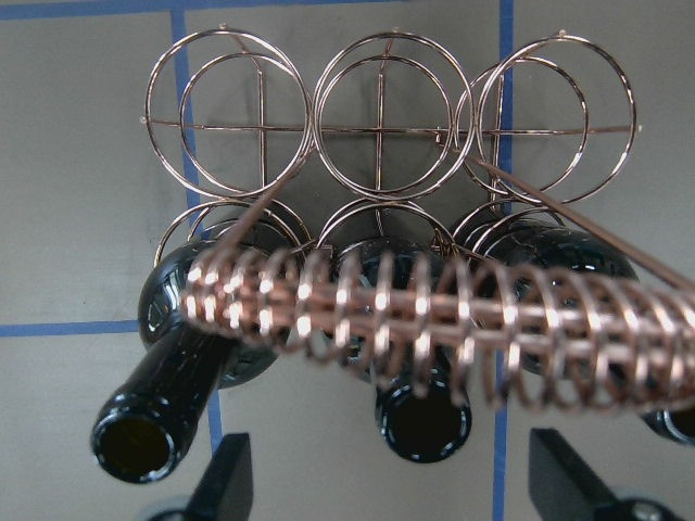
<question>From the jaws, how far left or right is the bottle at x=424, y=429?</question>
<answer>Right by 0.010 m.</answer>
